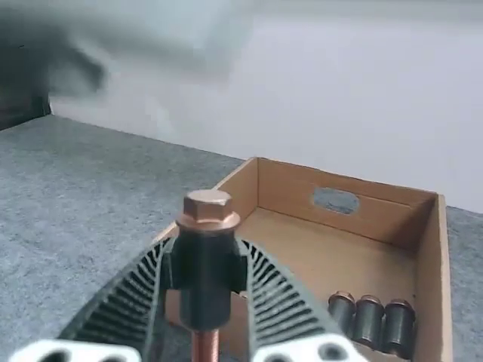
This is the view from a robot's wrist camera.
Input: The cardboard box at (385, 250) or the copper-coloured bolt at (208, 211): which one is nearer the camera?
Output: The copper-coloured bolt
